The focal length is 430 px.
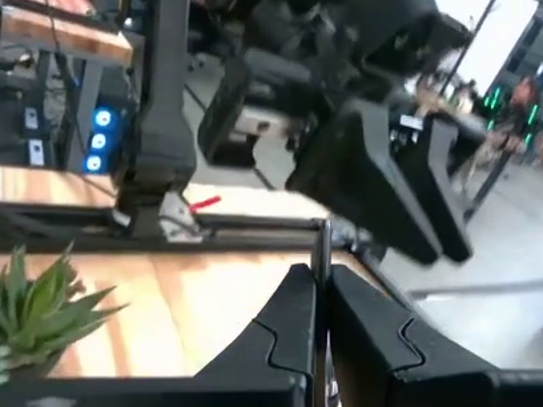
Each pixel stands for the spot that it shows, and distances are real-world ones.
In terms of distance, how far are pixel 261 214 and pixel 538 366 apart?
2.219 meters

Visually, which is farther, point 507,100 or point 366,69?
point 507,100

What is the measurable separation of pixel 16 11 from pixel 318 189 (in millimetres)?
1464

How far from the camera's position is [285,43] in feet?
0.857

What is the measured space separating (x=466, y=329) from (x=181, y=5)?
2327 millimetres

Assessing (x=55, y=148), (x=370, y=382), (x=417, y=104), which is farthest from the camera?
(x=55, y=148)

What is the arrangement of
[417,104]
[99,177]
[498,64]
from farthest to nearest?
[498,64]
[99,177]
[417,104]

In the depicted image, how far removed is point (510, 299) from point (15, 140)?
2951mm

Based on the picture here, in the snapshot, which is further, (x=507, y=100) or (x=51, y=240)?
(x=507, y=100)

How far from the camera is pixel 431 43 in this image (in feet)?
0.730

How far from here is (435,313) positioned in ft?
7.598

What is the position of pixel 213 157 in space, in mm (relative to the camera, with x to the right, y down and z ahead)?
(-26, -20, 196)

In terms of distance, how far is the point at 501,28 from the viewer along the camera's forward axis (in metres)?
3.821

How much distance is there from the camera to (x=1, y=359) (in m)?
0.293

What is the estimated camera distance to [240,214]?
68.7 cm

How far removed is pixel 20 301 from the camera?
0.303 metres

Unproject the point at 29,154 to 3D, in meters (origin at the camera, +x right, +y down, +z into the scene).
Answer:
(-1.018, -0.205, 1.867)

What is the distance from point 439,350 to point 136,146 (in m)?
0.444

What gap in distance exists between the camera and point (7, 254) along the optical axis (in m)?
0.467

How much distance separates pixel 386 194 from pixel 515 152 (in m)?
3.794

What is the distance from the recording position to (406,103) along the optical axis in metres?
0.242

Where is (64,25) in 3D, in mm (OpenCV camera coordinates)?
(-648, -557, 1391)

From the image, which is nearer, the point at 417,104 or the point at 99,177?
the point at 417,104
